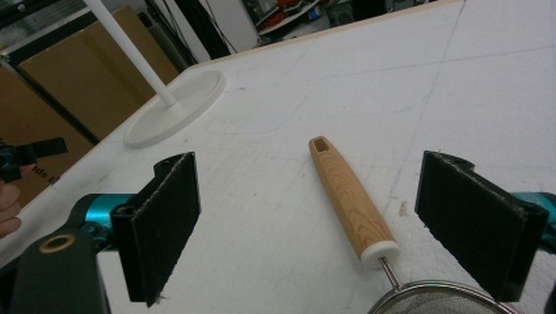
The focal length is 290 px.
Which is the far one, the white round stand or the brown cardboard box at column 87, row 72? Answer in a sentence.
The brown cardboard box is the more distant one.
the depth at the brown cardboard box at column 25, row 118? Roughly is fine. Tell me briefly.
Somewhere near 1572mm.
